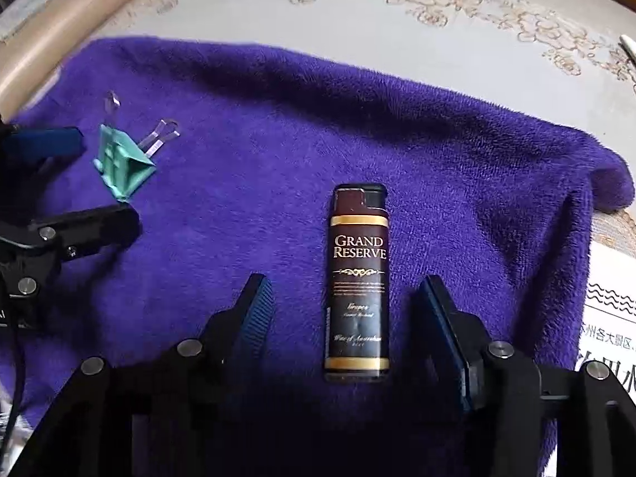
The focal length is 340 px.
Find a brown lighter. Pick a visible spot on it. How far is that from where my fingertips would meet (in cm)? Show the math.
Where the fingertips would meet: pixel (347, 290), depth: about 12.9 cm
Brown lighter: pixel (358, 219), depth: about 13.6 cm
Forward = object depth - fingertip depth = 13.6 - 12.9 = 0.7 cm
Right of the fingertips: about 0.4 cm
Down from the fingertips: about -2.7 cm
Straight-line distance = sqrt(forward^2 + right^2 + down^2) = sqrt(0.7^2 + 0.4^2 + (-2.7)^2) = 2.8 cm
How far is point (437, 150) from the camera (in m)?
0.152
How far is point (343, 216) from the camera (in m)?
0.137
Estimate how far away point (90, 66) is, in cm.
19.0
